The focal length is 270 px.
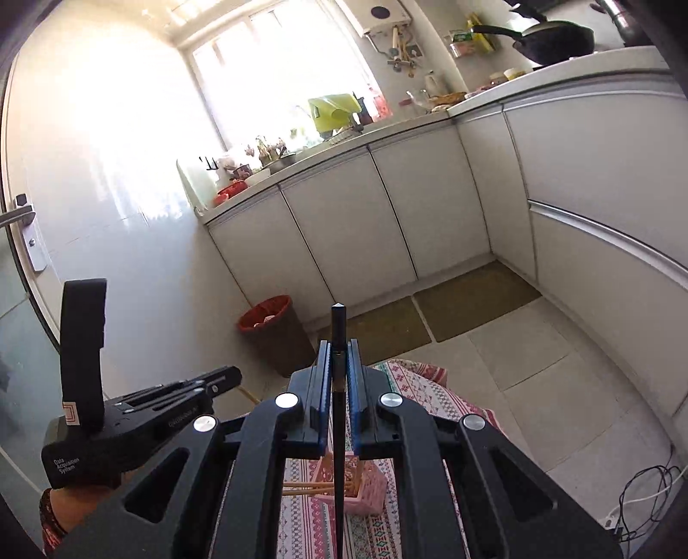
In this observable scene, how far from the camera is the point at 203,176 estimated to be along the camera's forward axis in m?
1.20

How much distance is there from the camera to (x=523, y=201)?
0.71 meters

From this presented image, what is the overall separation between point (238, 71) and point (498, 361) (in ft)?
7.29

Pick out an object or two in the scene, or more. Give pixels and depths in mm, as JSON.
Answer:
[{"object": "black chopstick", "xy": [338, 327], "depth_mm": 120}]

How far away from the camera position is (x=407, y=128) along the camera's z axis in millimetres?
931

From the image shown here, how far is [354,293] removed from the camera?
4.154 feet

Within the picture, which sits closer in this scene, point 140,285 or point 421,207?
point 140,285

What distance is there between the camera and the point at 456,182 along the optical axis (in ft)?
3.37

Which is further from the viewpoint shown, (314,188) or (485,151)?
(314,188)

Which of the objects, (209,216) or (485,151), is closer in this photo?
(485,151)

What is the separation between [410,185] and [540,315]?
743 mm

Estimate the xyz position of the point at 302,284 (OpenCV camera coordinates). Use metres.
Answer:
(-0.173, 0.001, 1.245)

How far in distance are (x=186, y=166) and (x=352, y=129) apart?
2.978ft

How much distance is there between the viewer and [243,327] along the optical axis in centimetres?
111.1

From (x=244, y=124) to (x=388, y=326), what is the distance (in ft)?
5.15

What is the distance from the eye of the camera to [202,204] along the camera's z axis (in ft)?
3.59

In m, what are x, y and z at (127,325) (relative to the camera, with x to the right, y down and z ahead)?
(-0.579, 0.111, 0.547)

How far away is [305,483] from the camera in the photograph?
0.895ft
